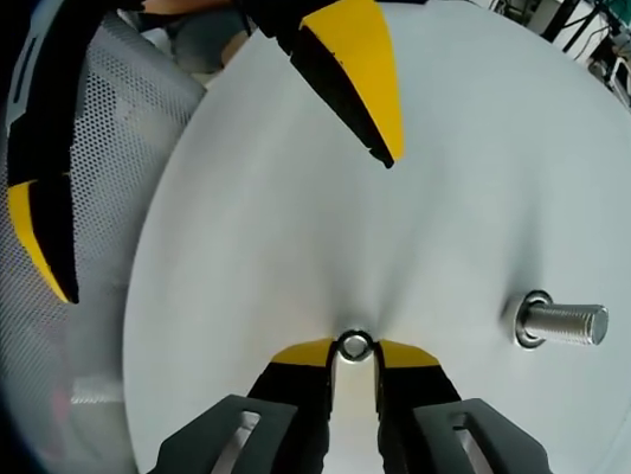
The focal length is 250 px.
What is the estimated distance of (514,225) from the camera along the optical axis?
123mm

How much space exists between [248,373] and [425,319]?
0.105 meters

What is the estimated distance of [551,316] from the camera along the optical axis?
0.077m

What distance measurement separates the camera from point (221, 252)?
0.469 feet

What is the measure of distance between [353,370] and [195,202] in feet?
0.459

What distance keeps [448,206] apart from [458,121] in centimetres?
6.7

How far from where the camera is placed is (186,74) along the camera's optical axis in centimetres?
16.0

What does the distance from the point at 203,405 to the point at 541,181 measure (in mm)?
284

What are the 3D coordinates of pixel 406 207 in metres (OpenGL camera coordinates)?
(0.051, 0.016, -0.134)

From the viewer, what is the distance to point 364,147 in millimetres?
144

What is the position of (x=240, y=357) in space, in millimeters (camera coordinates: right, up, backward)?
(-45, -69, -130)

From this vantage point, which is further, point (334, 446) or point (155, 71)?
point (155, 71)

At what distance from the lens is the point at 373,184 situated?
0.139 meters

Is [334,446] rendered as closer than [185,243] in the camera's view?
Yes

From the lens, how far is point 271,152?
0.497 feet

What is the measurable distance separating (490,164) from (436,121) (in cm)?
4.7

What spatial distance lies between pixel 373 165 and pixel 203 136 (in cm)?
12.4

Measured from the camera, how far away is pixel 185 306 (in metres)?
0.140

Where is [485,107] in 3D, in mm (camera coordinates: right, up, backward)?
(127, 100, -140)

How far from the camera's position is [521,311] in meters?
0.098
